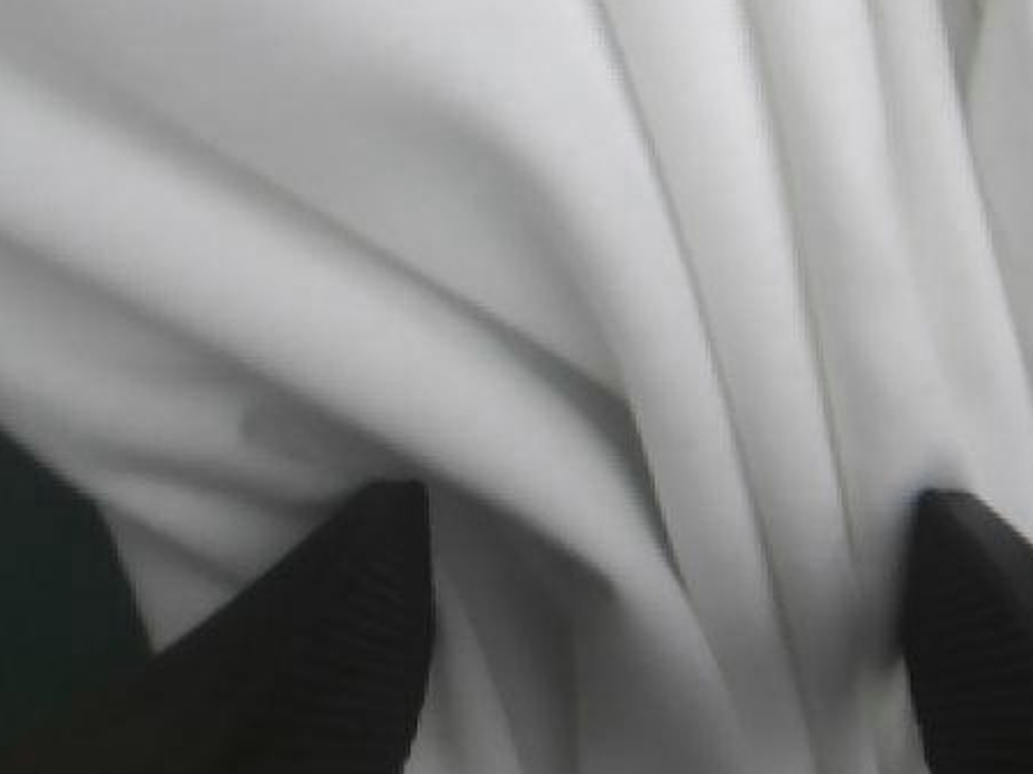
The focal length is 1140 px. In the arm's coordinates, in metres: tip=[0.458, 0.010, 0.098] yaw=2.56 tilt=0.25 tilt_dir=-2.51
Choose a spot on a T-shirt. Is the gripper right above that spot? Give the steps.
T-shirt: pixel (616, 114)
Where the gripper would land: (671, 568)
Gap right in the picture ≈ -0.007 m
Gap up in the picture ≈ 0.048 m
Picture right, in the arm's axes = (cos(yaw), sin(yaw)) = (cos(2.56), sin(2.56)) = (-0.836, 0.549)
Picture up, in the arm's axes = (-sin(yaw), cos(yaw)) = (-0.549, -0.836)
Move = gap right × picture right + gap up × picture up = -0.007 × (-0.836, 0.549) + 0.048 × (-0.549, -0.836) = (-0.021, -0.044) m
Goal = tip + move = (0.458, 0.010) + (-0.021, -0.044) = (0.437, -0.034) m
Distance to move = √((-0.021)² + (-0.044)²) = 0.049 m
Lined up (within 0.02 m)? 0.049 ≥ 0.02, so no
